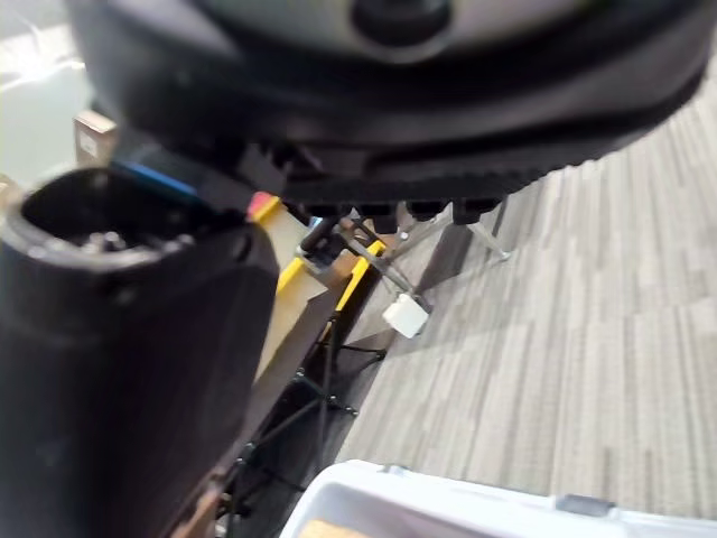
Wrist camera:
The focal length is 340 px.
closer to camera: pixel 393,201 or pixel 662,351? pixel 393,201
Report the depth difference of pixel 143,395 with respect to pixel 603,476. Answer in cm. -58.1 centimeters
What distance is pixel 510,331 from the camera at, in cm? 107.6 centimeters
